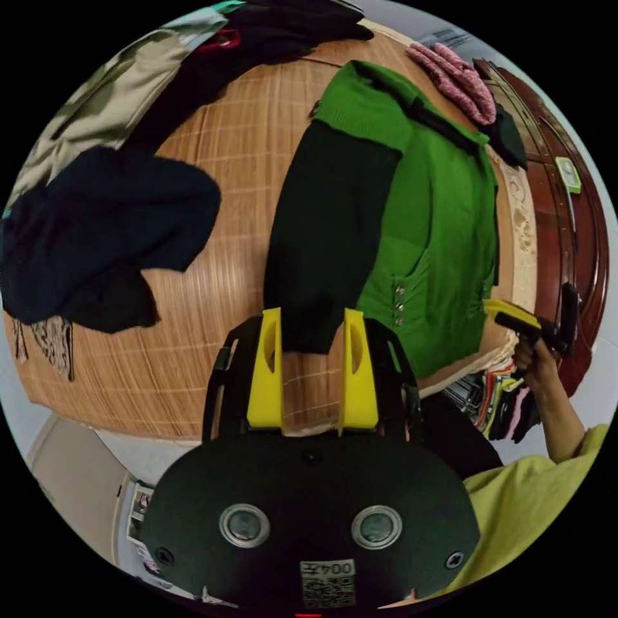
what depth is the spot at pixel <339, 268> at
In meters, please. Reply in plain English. Looks like 0.247m.
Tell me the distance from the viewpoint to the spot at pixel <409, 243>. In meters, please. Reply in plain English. 0.273m from the camera.
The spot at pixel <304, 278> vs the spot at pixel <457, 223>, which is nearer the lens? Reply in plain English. The spot at pixel <304, 278>, by the look of it.
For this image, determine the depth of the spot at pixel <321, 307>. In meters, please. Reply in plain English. Somewhere near 0.252m.
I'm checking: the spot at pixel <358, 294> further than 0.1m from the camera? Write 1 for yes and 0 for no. 1
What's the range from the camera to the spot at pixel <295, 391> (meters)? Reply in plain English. It's roughly 0.282m from the lens.
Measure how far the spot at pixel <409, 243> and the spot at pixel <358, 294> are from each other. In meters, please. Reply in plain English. About 0.137m apart.
